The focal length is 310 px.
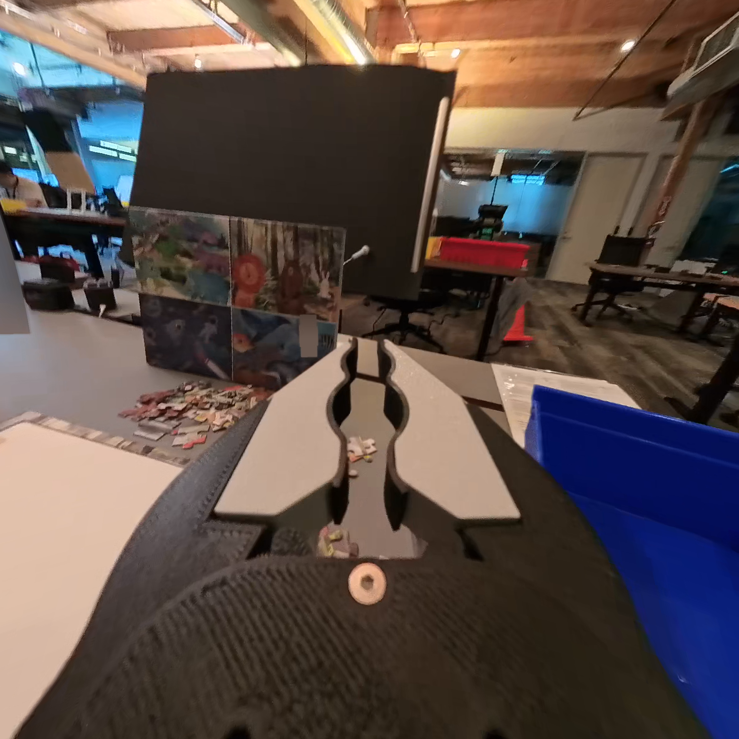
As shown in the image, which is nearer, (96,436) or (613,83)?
(96,436)

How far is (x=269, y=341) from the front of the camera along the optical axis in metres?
0.42

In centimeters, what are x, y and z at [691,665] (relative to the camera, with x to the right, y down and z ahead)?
(19.6, 18.0, 18.9)

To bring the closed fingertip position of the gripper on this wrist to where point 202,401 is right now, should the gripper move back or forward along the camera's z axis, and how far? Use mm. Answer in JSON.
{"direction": "forward", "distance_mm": 243}

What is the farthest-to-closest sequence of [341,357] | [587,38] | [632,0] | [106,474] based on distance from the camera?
[587,38], [632,0], [106,474], [341,357]

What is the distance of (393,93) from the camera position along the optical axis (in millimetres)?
387

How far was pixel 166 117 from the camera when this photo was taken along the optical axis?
1.509 ft

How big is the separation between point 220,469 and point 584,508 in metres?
0.34

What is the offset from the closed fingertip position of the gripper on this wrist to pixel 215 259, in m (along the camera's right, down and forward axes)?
(-0.202, -0.130, 0.254)

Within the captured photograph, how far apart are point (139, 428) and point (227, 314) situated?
0.17 metres

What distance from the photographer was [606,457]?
286mm

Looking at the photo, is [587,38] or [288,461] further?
[587,38]

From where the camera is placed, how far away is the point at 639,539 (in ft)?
0.88

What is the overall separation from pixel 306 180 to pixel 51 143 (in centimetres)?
284.0

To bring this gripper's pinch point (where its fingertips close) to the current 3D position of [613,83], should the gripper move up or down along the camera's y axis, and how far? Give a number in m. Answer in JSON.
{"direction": "up", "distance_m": 4.158}

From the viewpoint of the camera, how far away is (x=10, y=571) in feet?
0.68

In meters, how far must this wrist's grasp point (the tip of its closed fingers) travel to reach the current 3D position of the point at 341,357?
0.04

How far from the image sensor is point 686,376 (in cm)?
248.1

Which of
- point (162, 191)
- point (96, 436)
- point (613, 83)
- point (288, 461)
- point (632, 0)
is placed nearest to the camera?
point (288, 461)

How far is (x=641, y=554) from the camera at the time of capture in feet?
0.83

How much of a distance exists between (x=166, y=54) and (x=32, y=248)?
4.71 m

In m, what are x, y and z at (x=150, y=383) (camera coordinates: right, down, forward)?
(-0.307, 0.020, 0.434)

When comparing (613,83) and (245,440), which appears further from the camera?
(613,83)

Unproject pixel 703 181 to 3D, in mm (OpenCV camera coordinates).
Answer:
(5274, -2970, 4897)

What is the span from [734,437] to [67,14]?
7.88 m

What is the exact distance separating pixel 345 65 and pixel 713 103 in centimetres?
700.0

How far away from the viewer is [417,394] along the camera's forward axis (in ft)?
0.32
